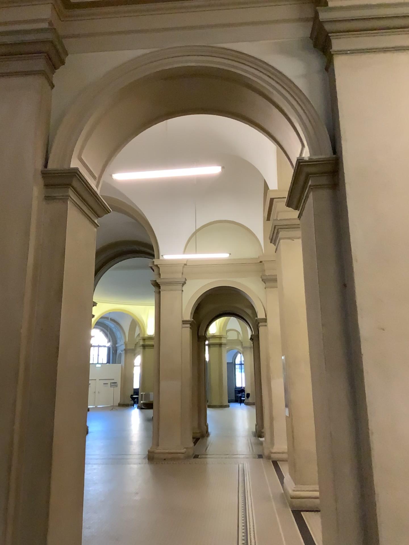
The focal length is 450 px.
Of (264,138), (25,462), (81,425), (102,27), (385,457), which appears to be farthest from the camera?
(264,138)

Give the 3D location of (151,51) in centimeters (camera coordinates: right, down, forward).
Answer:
(-41, -169, 354)

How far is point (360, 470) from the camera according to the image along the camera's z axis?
264 centimetres

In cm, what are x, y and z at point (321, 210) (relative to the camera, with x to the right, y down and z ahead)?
(84, -40, 322)

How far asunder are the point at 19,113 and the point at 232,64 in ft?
5.31

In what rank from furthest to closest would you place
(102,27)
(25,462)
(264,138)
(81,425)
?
(264,138), (102,27), (81,425), (25,462)

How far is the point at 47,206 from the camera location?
3230 mm

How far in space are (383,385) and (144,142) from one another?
293 centimetres

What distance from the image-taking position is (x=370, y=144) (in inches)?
118

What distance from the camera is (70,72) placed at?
11.6 ft

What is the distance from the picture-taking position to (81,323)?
3475 millimetres

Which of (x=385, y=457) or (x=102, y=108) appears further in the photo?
(x=102, y=108)

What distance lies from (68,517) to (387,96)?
11.9 feet

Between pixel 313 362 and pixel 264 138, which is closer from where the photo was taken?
pixel 313 362

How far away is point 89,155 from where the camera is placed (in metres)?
3.65

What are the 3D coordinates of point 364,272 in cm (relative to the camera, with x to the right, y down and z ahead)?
(100, 4, 283)

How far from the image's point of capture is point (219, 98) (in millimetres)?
3742

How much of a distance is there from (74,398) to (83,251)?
111 cm

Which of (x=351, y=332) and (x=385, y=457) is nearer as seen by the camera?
(x=385, y=457)

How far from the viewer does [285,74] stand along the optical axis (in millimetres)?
3389

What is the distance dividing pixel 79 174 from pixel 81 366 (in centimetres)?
145

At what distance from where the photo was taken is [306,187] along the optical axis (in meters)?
3.19

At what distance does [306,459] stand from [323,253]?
5.19 feet
